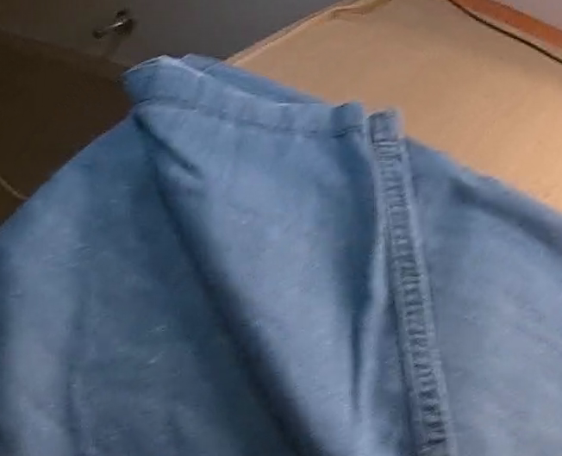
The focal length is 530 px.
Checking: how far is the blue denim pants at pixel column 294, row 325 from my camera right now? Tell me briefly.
It's roughly 0.183 metres from the lens.
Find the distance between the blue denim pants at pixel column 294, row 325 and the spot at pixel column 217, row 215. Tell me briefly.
It comes to 0.064 metres.
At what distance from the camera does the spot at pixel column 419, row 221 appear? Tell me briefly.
Maybe 0.236 metres.
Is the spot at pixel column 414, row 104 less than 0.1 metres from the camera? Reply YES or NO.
NO
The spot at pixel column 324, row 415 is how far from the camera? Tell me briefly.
About 0.152 metres.
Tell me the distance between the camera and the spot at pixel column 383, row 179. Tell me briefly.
0.250 metres.
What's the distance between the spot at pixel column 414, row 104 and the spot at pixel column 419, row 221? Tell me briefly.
Around 0.118 metres, point to point.
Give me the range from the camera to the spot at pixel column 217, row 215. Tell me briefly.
About 0.223 metres from the camera.
